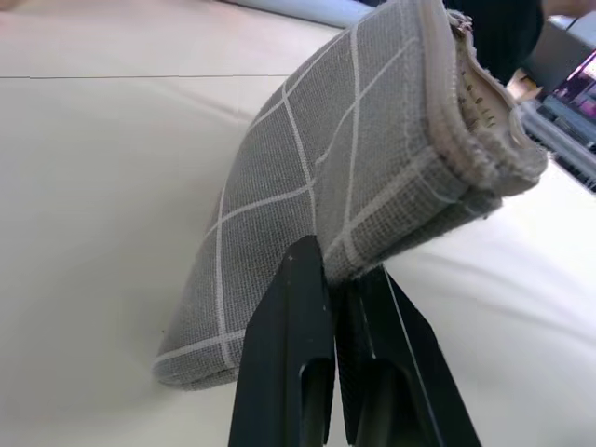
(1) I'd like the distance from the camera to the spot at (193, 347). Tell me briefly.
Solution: Around 10.5 centimeters.
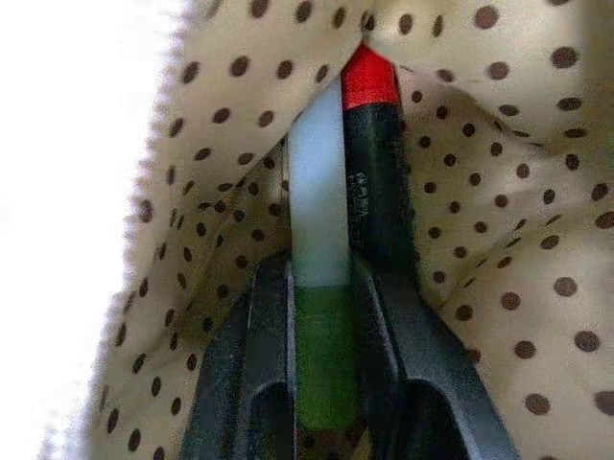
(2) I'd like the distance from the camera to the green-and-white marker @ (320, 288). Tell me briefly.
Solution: Around 9.2 centimeters.
